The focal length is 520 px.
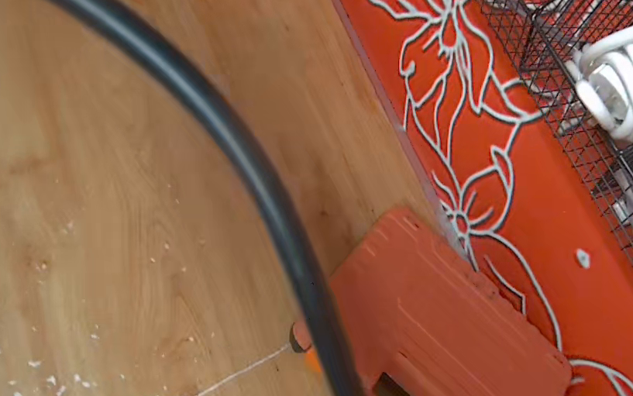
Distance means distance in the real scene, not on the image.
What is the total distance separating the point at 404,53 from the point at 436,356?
409 mm

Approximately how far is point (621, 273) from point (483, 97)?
0.820 feet

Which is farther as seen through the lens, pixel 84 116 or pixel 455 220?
pixel 455 220

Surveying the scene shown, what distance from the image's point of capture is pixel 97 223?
510 millimetres

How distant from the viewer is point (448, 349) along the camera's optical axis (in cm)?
49.6

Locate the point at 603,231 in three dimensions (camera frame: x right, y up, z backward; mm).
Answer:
(295, -31, -498)

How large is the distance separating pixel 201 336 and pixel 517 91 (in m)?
0.412

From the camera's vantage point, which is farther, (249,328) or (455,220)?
(455,220)

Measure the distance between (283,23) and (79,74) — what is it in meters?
0.274

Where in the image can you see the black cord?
(144,32)

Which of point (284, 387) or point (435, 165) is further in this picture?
point (435, 165)

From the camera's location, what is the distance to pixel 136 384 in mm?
448

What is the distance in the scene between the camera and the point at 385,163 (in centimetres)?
67.8

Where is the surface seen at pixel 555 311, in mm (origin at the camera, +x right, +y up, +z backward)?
(274, -121, -558)

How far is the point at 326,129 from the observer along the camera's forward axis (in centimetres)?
67.3

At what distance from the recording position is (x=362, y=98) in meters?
0.727

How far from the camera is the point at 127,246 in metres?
0.509

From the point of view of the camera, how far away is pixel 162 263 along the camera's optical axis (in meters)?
0.510
